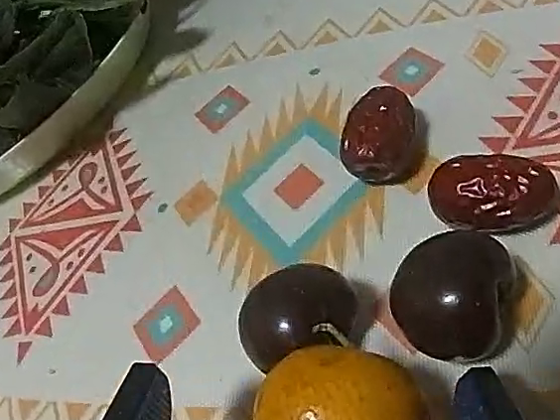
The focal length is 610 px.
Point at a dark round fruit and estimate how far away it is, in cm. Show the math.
Pixel: (293, 311)
Endpoints: (240, 333), (352, 288)
Apparent size = sqrt((352 - 240)**2 + (333 - 288)**2) = 121 px
True size ~ 2.8 cm
Distance from the camera = focal length * true size / apparent size = 610 * 2.8 / 121 = 14.1 cm
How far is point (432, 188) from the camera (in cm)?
14.9
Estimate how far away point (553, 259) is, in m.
0.139
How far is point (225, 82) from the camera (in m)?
0.231
